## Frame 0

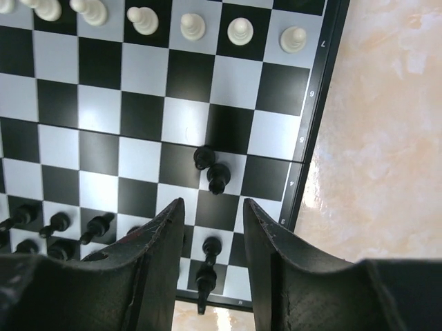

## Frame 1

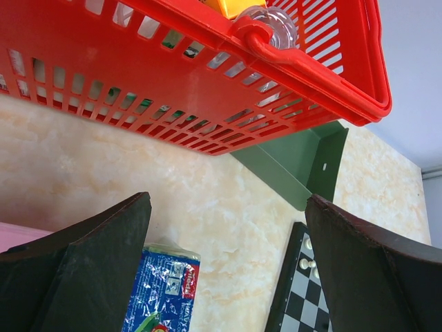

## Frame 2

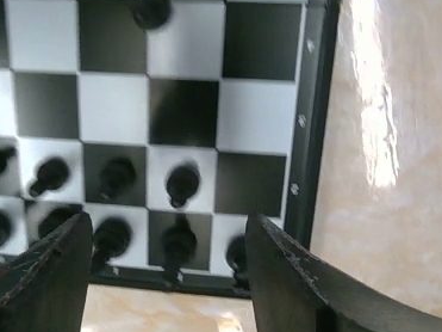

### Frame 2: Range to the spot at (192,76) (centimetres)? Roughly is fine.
Along the camera's viewing axis, the spot at (192,76) is 20 centimeters out.

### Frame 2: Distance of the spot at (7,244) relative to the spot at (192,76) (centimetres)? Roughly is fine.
The vector from the spot at (192,76) to the spot at (7,244) has a length of 13 centimeters.

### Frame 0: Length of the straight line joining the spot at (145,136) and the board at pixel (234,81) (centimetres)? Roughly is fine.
Taking depth into account, the spot at (145,136) and the board at pixel (234,81) are 7 centimeters apart.

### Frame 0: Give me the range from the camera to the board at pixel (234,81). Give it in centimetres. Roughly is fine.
As far as I can tell, the board at pixel (234,81) is 18 centimeters from the camera.

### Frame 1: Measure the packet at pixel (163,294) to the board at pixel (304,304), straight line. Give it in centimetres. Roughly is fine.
The packet at pixel (163,294) and the board at pixel (304,304) are 26 centimeters apart.

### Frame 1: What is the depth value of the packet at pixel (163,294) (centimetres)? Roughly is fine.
The picture puts the packet at pixel (163,294) at a depth of 24 centimeters.

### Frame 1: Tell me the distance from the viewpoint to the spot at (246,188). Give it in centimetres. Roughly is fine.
The depth of the spot at (246,188) is 43 centimeters.

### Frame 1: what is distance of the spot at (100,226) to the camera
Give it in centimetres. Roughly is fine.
Seen from the camera, the spot at (100,226) lies at a depth of 10 centimeters.

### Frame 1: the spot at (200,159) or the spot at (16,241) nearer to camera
From the camera's viewpoint, the closer of the spot at (200,159) and the spot at (16,241) is the spot at (16,241).

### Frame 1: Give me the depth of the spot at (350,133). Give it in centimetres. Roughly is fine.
As far as I can tell, the spot at (350,133) is 65 centimeters from the camera.

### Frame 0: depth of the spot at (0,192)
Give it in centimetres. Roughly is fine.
The distance between the camera and the spot at (0,192) comes out to 22 centimeters.

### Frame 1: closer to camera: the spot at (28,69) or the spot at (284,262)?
Comparing the spot at (28,69) with the spot at (284,262), the nearer to the camera is the spot at (28,69).

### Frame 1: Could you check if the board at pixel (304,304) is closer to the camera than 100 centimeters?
yes

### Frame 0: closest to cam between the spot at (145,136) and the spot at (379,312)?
Of the spot at (145,136) and the spot at (379,312), the shallower in depth is the spot at (379,312).

